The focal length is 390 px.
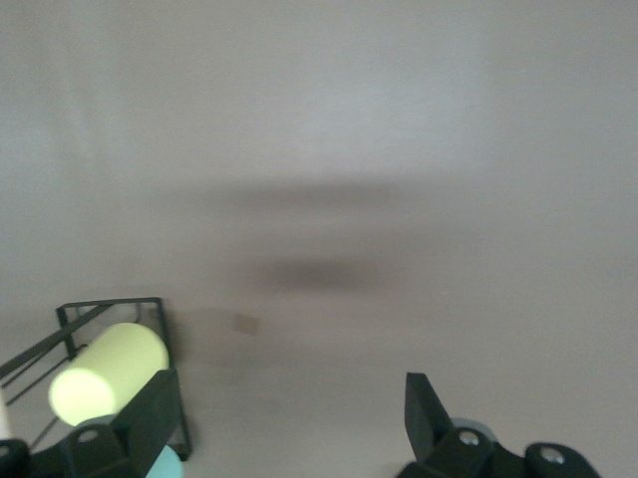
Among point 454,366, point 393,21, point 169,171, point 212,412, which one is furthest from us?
point 212,412

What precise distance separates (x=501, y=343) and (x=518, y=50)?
1.045 ft

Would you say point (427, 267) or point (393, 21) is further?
point (427, 267)

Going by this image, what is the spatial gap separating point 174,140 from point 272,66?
134 mm

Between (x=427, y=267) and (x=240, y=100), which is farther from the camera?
(x=427, y=267)

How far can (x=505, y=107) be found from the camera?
39.3 cm

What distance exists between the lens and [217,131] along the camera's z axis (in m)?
0.42

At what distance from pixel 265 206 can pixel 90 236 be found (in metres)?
0.21

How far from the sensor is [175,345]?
0.48 m

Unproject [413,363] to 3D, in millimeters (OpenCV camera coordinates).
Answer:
(110, 149, 464)

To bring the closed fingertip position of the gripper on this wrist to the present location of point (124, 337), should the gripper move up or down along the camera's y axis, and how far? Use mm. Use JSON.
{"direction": "down", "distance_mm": 38}

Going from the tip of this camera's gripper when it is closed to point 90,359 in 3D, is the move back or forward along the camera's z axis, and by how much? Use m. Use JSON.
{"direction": "forward", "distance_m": 0.179}

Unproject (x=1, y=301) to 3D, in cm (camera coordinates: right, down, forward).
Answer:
(-40.3, 7.7, 48.1)

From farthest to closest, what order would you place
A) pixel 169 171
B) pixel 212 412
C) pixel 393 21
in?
pixel 212 412, pixel 169 171, pixel 393 21

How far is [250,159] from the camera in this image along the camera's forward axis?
422mm

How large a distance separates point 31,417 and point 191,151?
430 mm

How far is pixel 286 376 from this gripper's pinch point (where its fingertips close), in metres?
0.34

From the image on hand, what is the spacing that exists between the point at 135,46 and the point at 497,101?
0.38 metres

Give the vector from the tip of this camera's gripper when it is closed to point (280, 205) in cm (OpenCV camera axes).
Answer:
(-3.5, -9.9, 26.7)

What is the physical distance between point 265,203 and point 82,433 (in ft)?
1.11

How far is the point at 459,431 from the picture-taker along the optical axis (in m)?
0.11

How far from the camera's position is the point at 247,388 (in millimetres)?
486

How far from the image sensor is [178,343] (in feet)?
1.57

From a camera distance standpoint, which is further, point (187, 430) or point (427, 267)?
point (187, 430)

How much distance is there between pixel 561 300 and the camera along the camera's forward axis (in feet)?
1.43

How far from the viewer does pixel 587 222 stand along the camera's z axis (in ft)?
1.36

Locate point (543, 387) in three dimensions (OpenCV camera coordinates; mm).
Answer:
(267, 177, 459)
